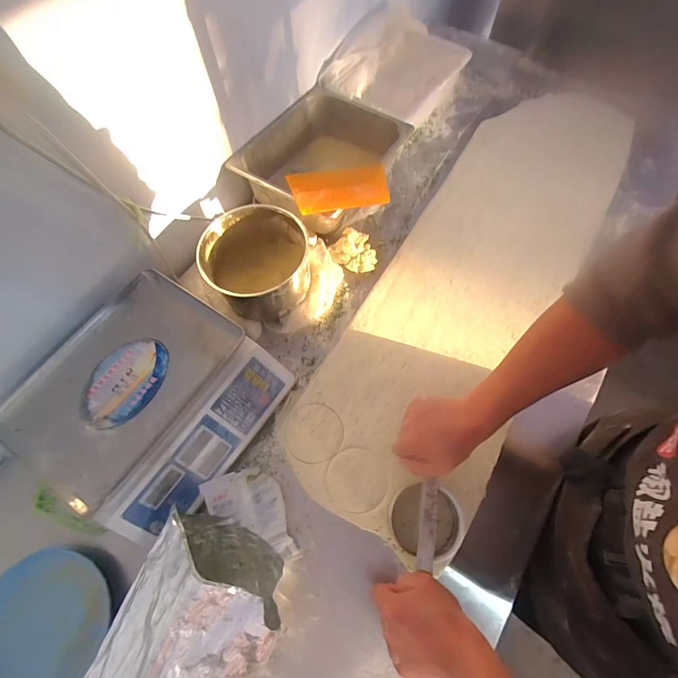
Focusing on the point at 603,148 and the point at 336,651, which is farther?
the point at 603,148

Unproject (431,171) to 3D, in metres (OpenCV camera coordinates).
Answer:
(0.220, -0.399, 0.893)

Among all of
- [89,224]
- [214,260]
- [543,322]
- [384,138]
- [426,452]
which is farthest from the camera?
[384,138]

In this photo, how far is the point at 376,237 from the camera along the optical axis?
0.821 m

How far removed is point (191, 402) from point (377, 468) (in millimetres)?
322

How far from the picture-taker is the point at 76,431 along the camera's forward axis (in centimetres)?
56.6

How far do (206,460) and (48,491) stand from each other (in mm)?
210

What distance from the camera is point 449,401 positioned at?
53.8 centimetres

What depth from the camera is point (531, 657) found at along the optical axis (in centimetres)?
114.6

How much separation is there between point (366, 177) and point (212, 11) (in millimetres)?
348

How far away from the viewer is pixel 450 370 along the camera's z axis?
68.2 centimetres

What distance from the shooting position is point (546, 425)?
0.835 m

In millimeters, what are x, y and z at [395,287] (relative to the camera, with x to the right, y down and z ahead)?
(114, -103, 753)

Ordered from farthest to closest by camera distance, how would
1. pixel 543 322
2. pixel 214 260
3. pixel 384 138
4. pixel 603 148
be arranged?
pixel 603 148
pixel 384 138
pixel 214 260
pixel 543 322

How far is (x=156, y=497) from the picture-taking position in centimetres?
56.4

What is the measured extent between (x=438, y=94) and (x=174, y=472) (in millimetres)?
984

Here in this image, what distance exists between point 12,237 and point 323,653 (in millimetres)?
781

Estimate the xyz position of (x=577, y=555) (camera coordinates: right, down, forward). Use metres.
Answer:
(0.288, 0.261, 0.453)

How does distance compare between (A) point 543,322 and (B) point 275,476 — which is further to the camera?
(B) point 275,476

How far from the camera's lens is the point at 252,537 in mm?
574

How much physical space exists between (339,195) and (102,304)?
1.582 feet

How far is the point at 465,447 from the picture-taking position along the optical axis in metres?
0.509

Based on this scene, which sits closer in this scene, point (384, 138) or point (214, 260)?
point (214, 260)
